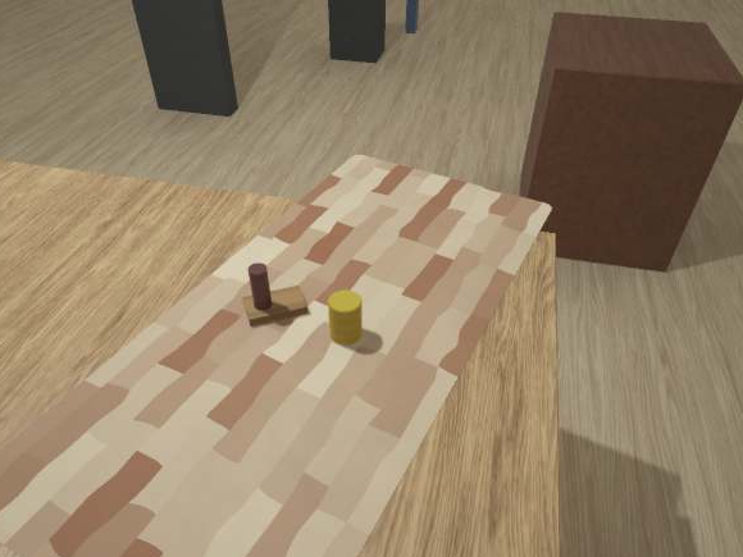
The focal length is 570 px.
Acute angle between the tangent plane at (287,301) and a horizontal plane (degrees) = 0°
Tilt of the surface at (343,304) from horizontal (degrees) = 1°
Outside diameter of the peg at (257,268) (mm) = 19 millimeters
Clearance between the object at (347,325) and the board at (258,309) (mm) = 36 millimeters
